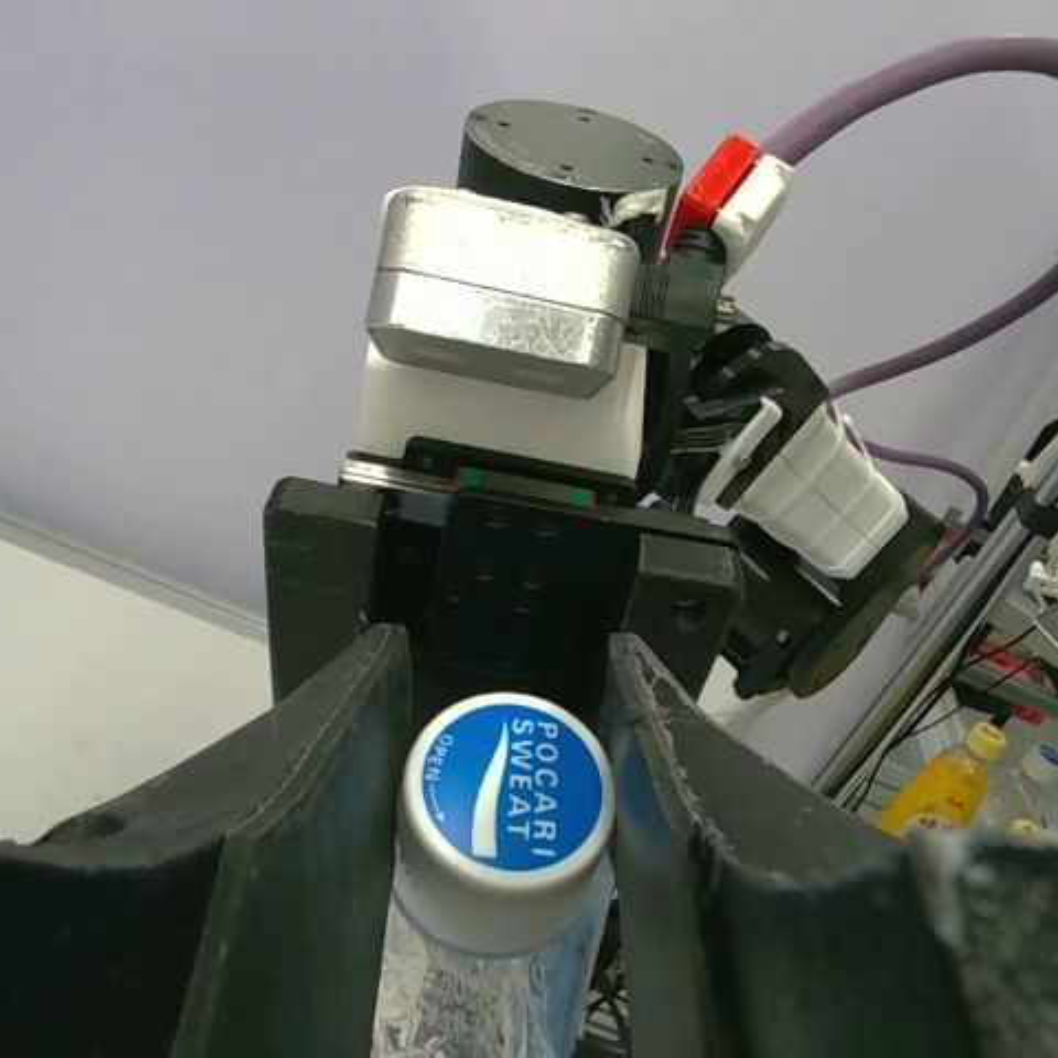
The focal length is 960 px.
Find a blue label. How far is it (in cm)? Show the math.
Pixel: (510, 770)
Opposite edges: (511, 704), (511, 869)
Size in the image = 869 - 704 = 165 px
Real size ≈ 2.3 cm
Distance = focal length · real size / size in the image = 960 · 2.3 / 165 = 13.4 cm
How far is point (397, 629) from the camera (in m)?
0.141
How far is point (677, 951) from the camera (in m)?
0.070
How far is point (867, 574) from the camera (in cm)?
50.9
